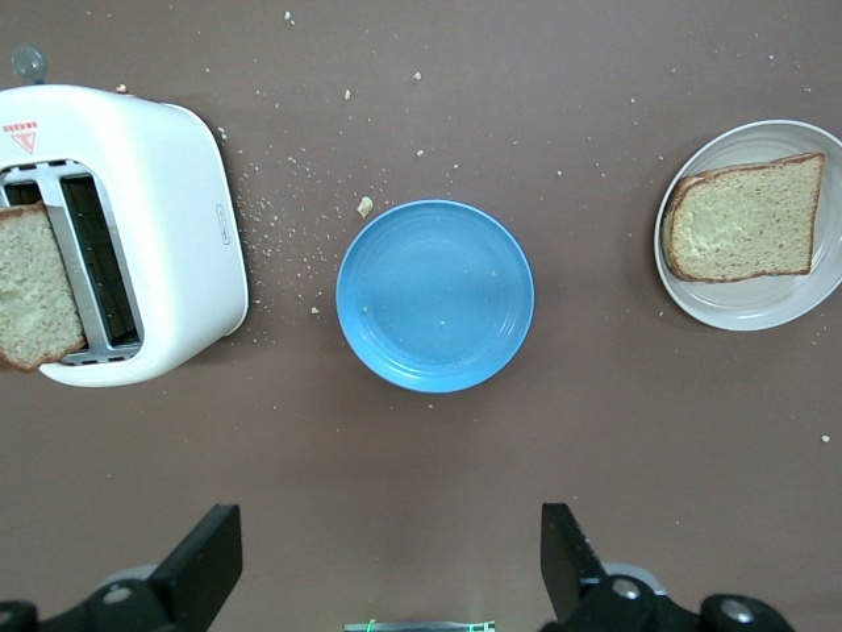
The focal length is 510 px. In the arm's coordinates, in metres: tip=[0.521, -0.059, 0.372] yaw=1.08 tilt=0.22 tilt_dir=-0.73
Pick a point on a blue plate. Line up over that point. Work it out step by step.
Blue plate: at (434, 286)
Where the gripper would land: (433, 273)
Error right in the picture ~ 0.001 m
Error up in the picture ~ -0.013 m
Picture right, in the arm's axes = (cos(yaw), sin(yaw)) = (cos(1.08), sin(1.08)) = (0.471, 0.882)
Picture up, in the arm's axes = (-sin(yaw), cos(yaw)) = (-0.882, 0.471)
Move = error right * picture right + error up * picture up = 0.001 * (0.471, 0.882) + (-0.013) * (-0.882, 0.471) = (0.012, -0.005) m
New position = tip + move = (0.521, -0.059) + (0.012, -0.005) = (0.533, -0.064) m
Distance to move = sqrt(0.012**2 + (-0.005)**2) = 0.013 m
Already lined up (within 0.02 m)? 0.013 < 0.02, so yes
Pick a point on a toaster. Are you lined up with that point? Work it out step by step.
Toaster: at (124, 170)
Where the gripper would land: (433, 273)
Error right in the picture ~ -0.210 m
Error up in the picture ~ 0.109 m
Picture right, in the arm's axes = (cos(yaw), sin(yaw)) = (cos(1.08), sin(1.08)) = (0.471, 0.882)
Picture up, in the arm's axes = (-sin(yaw), cos(yaw)) = (-0.882, 0.471)
Move = error right * picture right + error up * picture up = -0.210 * (0.471, 0.882) + 0.109 * (-0.882, 0.471) = (-0.195, -0.134) m
New position = tip + move = (0.521, -0.059) + (-0.195, -0.134) = (0.326, -0.193) m
Distance to move = sqrt((-0.195)**2 + (-0.134)**2) = 0.237 m
Lined up (within 0.02 m)? 0.237 >= 0.02, so no
